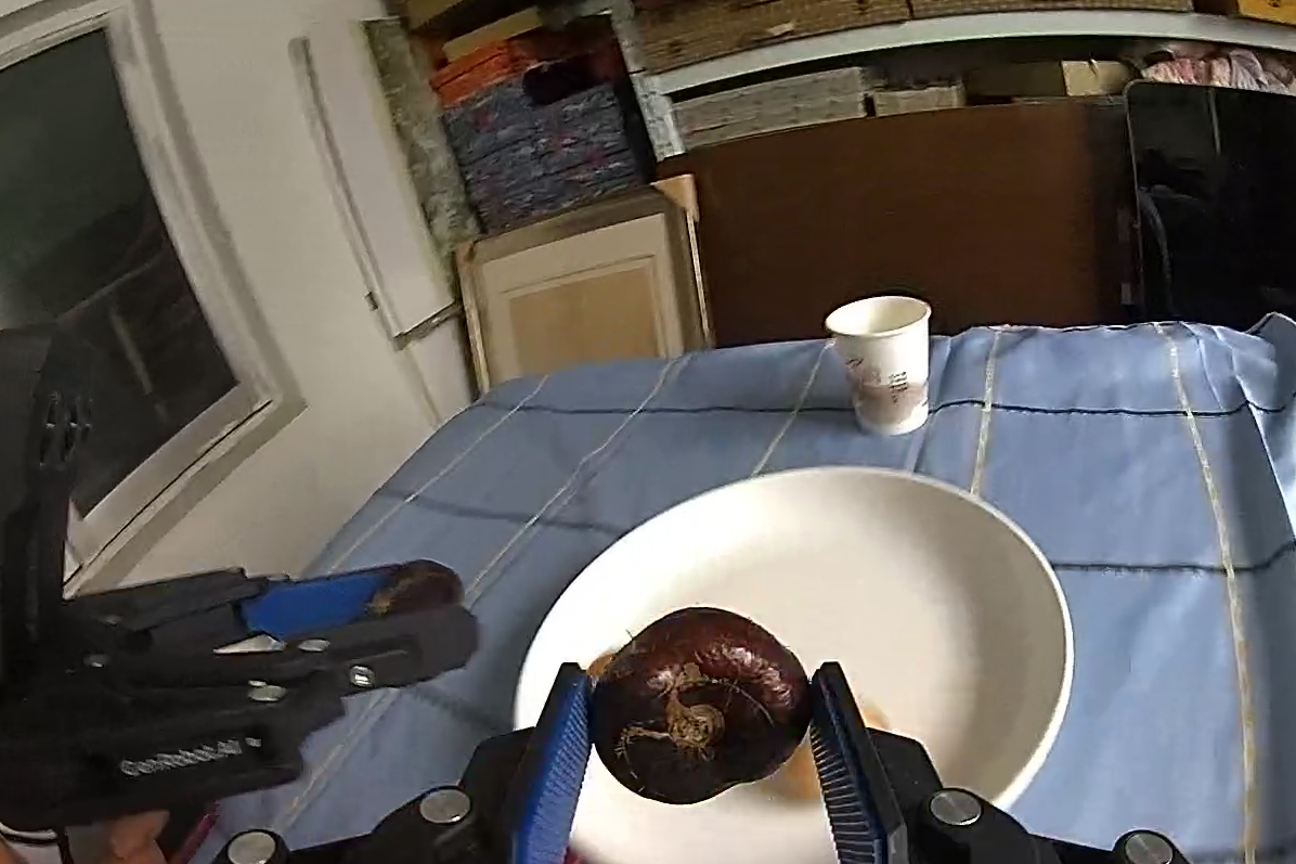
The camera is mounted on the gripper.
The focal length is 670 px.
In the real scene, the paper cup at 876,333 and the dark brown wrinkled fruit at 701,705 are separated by 14.0 in, point to point.
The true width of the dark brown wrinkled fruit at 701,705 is 1.6 in.
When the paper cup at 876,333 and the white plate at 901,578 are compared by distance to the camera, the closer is the white plate.
